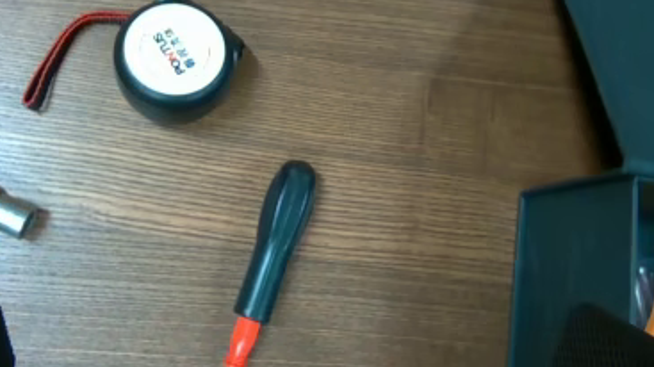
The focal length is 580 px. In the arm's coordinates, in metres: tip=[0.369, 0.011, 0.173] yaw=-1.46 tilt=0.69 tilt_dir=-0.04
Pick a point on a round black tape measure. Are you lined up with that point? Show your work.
Round black tape measure: at (177, 52)
Going straight down, the gripper lands at: (238, 284)
Offset right in the picture ≈ -0.031 m
Offset up in the picture ≈ 0.101 m
Picture right, in the arm's axes = (cos(yaw), sin(yaw)) = (cos(-1.46), sin(-1.46)) = (0.111, -0.994)
Picture up, in the arm's axes = (-sin(yaw), cos(yaw)) = (0.994, 0.111)
Move = offset right · picture right + offset up · picture up = -0.031 · (0.111, -0.994) + 0.101 · (0.994, 0.111) = (0.097, 0.042) m
New position = tip + move = (0.369, 0.011) + (0.097, 0.042) = (0.466, 0.053) m
Distance to move = √(0.097² + 0.042²) = 0.106 m
Lined up (within 0.02 m)? 0.106 ≥ 0.02, so no
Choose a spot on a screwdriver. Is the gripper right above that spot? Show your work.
Screwdriver: at (289, 202)
Going straight down, the gripper lands at: (238, 284)
Offset right in the picture ≈ 0.022 m
Offset up in the picture ≈ 0.038 m
Picture right, in the arm's axes = (cos(yaw), sin(yaw)) = (cos(-1.46), sin(-1.46)) = (0.111, -0.994)
Picture up, in the arm's axes = (-sin(yaw), cos(yaw)) = (0.994, 0.111)
Move = offset right · picture right + offset up · picture up = 0.022 · (0.111, -0.994) + 0.038 · (0.994, 0.111) = (0.040, -0.018) m
New position = tip + move = (0.369, 0.011) + (0.040, -0.018) = (0.409, -0.007) m
Distance to move = √(0.040² + (-0.018)²) = 0.044 m
Lined up (within 0.02 m)? 0.044 ≥ 0.02, so no
